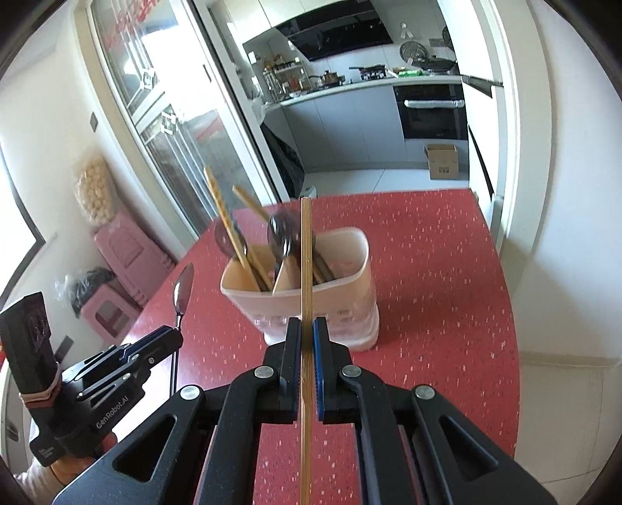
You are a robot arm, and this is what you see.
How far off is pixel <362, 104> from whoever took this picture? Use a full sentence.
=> In camera coordinates, pixel <362, 104> has a depth of 150.2 centimetres.
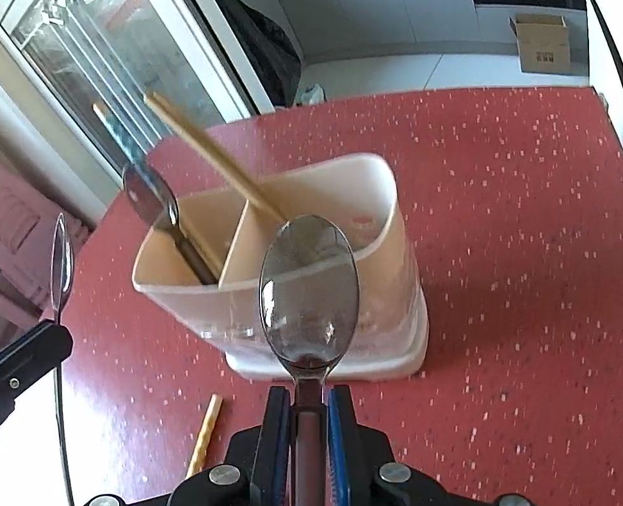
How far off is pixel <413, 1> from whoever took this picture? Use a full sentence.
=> In camera coordinates, pixel <413, 1> has a depth of 155.0 centimetres.
